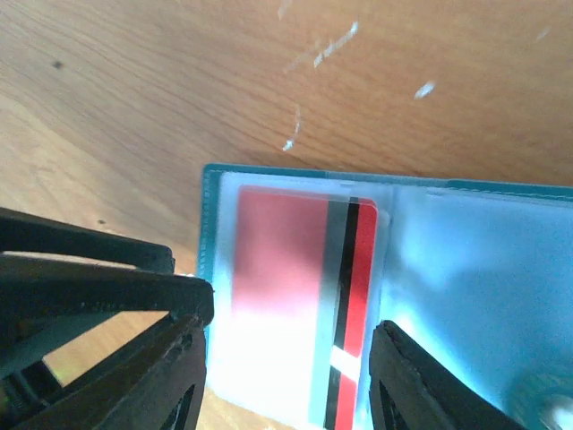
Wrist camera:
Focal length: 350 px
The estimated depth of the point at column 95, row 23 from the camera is 20 centimetres.
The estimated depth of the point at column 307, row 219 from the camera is 13 centimetres.
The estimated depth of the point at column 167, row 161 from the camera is 18 centimetres.
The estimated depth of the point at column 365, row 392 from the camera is 12 centimetres.
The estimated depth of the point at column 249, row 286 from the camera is 15 centimetres.
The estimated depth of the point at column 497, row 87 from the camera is 11 centimetres.
